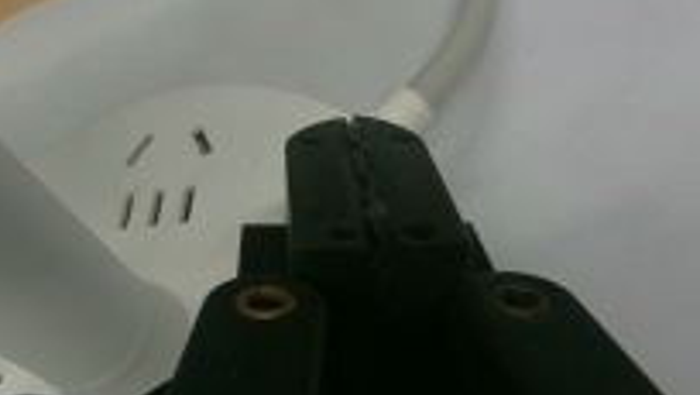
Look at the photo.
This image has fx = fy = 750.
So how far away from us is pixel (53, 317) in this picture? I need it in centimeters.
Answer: about 9.7 centimeters
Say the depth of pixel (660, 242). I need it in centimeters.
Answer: about 14.1 centimeters
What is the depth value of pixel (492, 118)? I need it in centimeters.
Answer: about 16.5 centimeters
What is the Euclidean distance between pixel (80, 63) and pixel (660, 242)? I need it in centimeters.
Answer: about 16.3 centimeters
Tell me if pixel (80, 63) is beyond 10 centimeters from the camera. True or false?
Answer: true
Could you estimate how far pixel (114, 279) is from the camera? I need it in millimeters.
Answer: about 107 millimeters
